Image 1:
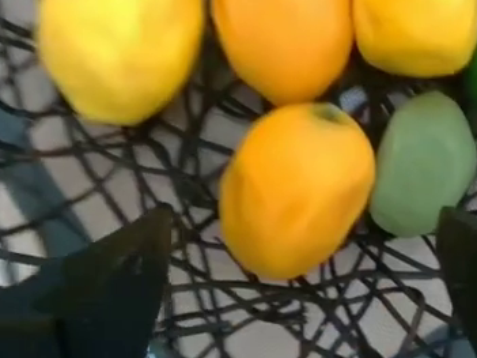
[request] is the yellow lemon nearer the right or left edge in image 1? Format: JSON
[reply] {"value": "right"}
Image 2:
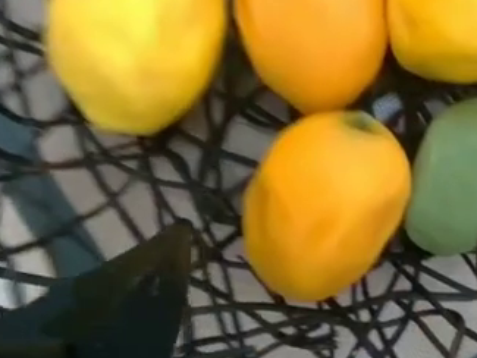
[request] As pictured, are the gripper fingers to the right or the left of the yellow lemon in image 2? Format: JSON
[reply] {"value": "left"}
